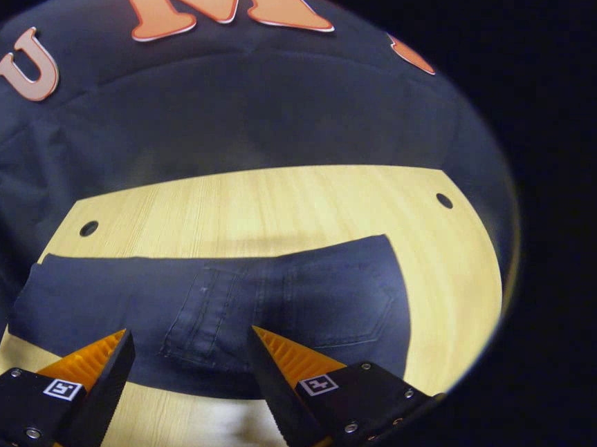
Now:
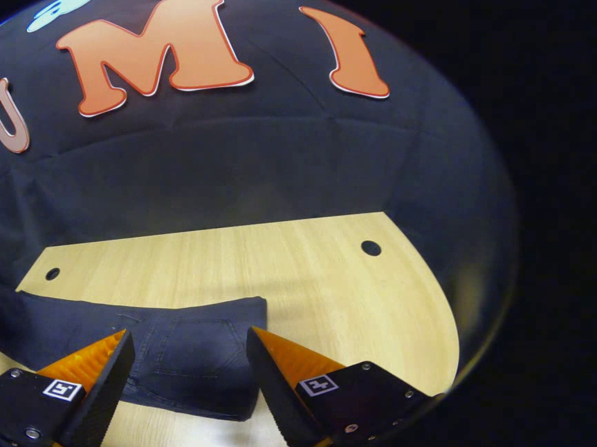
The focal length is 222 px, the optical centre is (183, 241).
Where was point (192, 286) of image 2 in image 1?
[282, 231]
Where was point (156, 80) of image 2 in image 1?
[233, 10]
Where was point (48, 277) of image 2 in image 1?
[83, 233]
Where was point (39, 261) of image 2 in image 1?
[69, 217]
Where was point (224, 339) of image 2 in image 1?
[359, 287]
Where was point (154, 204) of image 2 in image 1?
[222, 138]
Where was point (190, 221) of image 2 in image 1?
[262, 160]
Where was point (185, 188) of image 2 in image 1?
[261, 121]
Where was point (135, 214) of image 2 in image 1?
[196, 152]
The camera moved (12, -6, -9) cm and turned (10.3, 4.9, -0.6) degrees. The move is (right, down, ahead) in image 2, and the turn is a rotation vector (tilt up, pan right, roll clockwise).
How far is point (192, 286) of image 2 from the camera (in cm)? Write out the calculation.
Same point in image 1: (282, 231)
Lens distortion: too large to triangulate
Depth ≈ 45.4 cm
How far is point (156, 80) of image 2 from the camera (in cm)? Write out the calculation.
Same point in image 1: (233, 10)
Lens distortion: too large to triangulate
Depth ≈ 31.0 cm
